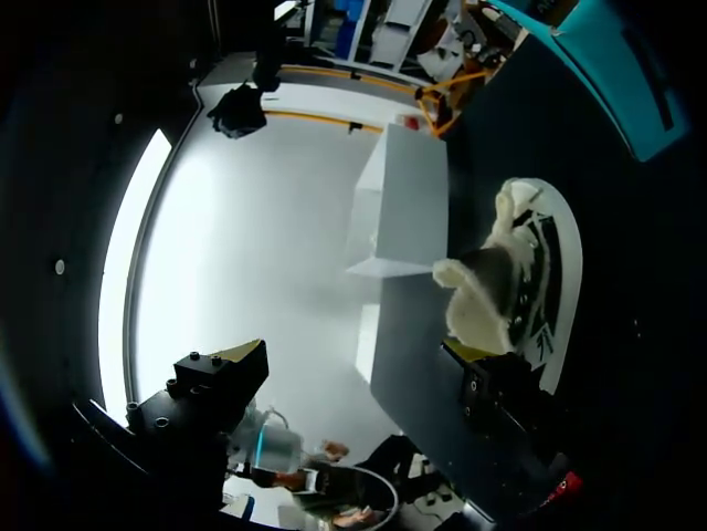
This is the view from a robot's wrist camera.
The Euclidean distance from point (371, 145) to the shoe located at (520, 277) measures 1.99 metres.
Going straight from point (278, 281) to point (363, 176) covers 1.11 metres.
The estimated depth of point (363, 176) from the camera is 0.69 metres.
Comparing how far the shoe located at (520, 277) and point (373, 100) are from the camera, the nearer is the shoe located at (520, 277).
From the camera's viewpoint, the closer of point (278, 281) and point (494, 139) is point (494, 139).
